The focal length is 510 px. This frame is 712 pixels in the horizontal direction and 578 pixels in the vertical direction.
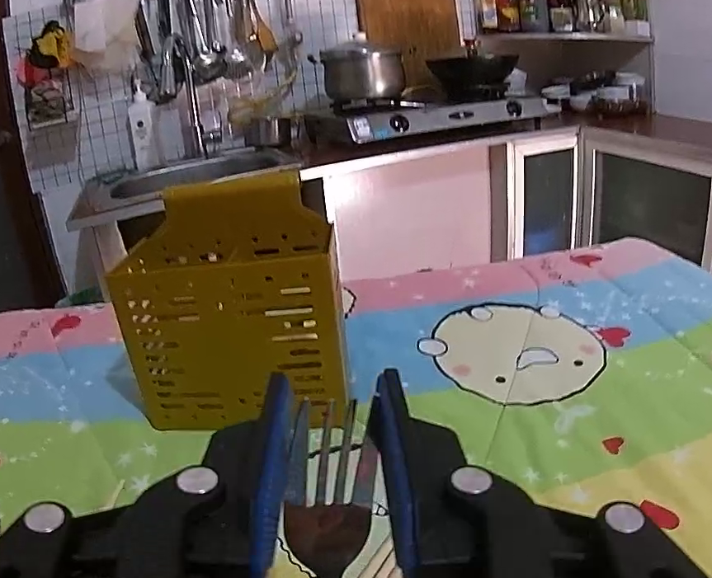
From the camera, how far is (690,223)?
48.75 inches

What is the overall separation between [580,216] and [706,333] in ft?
4.56

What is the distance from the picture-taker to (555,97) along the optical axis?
1.90 meters

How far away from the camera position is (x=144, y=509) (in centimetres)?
6.6

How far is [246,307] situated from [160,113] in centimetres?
140.2

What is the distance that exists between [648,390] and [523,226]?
131.2cm

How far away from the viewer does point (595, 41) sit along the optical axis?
184.6cm

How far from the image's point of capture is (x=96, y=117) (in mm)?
1415

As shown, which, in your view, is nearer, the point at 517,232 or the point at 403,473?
the point at 403,473

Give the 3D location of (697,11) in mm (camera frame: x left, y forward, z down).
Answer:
(-1321, 1389, -1012)

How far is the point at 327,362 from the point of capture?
0.34 m

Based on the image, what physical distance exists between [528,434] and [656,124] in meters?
1.67

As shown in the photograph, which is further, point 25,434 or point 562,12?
point 562,12

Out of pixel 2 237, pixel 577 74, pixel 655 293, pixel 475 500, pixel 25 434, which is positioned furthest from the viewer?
pixel 577 74

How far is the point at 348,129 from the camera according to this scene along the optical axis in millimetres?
1280

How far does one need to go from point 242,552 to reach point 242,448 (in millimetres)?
25

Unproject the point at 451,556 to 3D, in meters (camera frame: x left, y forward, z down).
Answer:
(-0.014, 0.067, 0.040)

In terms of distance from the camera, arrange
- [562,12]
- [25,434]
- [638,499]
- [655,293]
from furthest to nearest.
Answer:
[562,12], [655,293], [25,434], [638,499]

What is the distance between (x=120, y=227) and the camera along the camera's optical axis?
1.19 metres

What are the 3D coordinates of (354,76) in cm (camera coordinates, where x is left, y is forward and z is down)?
(0.1, 135.6, -60.2)

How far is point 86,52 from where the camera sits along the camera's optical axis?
47.22 inches

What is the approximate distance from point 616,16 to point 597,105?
1.252ft

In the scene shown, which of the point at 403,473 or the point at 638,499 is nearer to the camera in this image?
the point at 403,473
